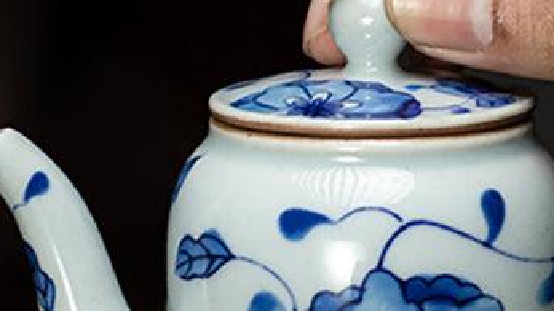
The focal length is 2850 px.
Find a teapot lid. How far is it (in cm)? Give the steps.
Position in the image: (368, 88)
Opposite edges: (211, 94), (534, 101)
Size in pixels = √((534 - 211)² + (101 - 94)²) = 323 px
Physical size ≈ 4.9 cm
Distance = focal length × physical size / size in pixels = 2850 × 4.9 / 323 = 43.2 cm
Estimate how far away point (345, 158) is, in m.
0.420
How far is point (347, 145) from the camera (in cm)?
42.0
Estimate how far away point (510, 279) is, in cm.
42.4
